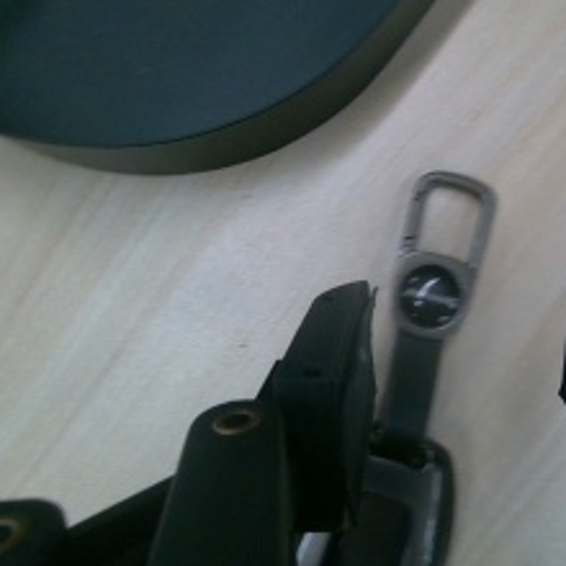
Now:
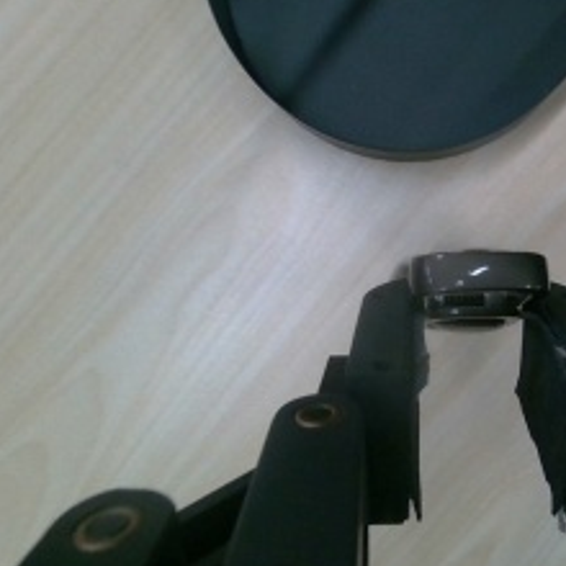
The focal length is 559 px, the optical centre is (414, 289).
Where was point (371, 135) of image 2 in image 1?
[103, 134]
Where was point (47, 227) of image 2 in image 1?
out of view
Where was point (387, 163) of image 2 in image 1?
[136, 180]
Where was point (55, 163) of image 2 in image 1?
out of view
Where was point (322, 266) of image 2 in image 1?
[36, 361]
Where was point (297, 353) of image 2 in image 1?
out of view
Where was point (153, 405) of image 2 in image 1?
out of view
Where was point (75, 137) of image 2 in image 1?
out of view
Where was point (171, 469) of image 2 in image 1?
out of view
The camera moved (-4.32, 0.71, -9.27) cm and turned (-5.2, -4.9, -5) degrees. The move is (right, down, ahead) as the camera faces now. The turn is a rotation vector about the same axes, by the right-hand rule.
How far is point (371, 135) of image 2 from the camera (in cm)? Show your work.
Same point in image 1: (103, 134)
Lens distortion: small
Corrected for the turn = (103, 134) rotated by (5.2, 4.9, 5) degrees = (171, 61)
Disparity in x = 171 - 371 = -200 px
Pixels from centre = 171 - 414 = -243 px
Depth = (focal length × move right - pixels from centre × move ahead) / disparity = (559 × (-4.32) - (-243) × (-9.27)) / (-200) = (-2414.88 - 2252.61) / (-200) = -4667.49 / (-200) = 23.3 cm
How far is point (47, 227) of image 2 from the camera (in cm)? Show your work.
Same point in image 1: out of view, so can't triangulate
Depth ≈ 23.7 cm
